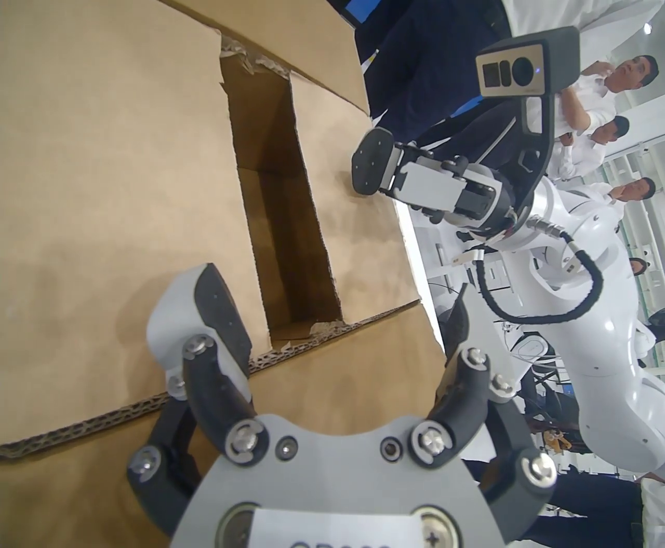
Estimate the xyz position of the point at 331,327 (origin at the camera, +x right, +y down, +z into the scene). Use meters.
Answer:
(-0.003, 0.036, 0.170)

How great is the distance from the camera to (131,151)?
4.44 inches

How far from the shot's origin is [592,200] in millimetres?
221

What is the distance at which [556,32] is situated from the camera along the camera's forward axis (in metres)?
0.13

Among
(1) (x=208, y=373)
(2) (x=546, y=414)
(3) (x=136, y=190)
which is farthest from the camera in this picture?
(2) (x=546, y=414)

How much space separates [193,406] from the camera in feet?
0.21

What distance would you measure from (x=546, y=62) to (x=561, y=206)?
0.409 feet

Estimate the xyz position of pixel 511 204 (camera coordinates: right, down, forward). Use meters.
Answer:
(0.147, -0.060, 0.205)

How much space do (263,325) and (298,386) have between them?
0.04 meters

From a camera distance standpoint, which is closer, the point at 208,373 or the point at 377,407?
the point at 208,373

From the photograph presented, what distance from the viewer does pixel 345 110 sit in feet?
0.84

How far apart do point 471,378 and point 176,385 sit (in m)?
0.09

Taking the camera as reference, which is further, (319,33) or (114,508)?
(319,33)

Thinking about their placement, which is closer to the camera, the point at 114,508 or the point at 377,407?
the point at 114,508

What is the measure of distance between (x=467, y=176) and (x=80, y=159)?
219mm

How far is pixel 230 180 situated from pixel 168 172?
3.5cm

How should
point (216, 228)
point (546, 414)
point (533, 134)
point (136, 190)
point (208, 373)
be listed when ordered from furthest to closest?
point (546, 414)
point (533, 134)
point (216, 228)
point (136, 190)
point (208, 373)

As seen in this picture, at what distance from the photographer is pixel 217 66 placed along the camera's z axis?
0.16m

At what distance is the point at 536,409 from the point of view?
2.25 m

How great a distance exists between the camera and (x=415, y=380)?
19.6 centimetres

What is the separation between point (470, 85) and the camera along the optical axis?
0.75m

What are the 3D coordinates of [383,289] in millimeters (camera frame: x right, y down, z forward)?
(42, 13, 223)

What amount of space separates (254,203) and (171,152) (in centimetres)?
20.9
